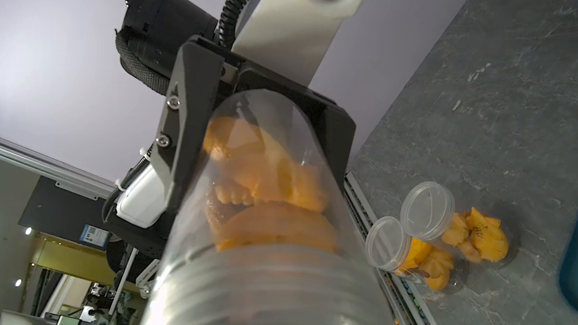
Which vertical edge of the frame is not the closest one to the lid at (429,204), left or right?
a: right b: left
Answer: b
Does the lid appear somewhere other than left of the photo's centre?
a: no b: yes
Answer: b
